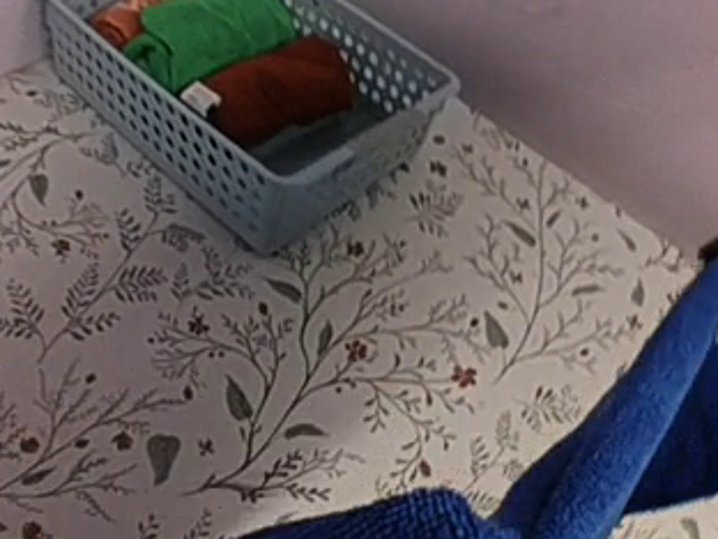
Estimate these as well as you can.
<question>Which is farther out, the red towel @ x=281, y=90 or the spot at pixel x=341, y=436? Return JSON.</question>
<answer>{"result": "red towel @ x=281, y=90"}</answer>
<question>1400 mm: is the spot at pixel x=670, y=187 farther than that from the camera? Return JSON.</question>
<answer>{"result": false}</answer>
<question>Camera distance of the holey basket @ x=180, y=132? In millimetres, please. Return JSON.</question>
<answer>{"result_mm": 534}</answer>
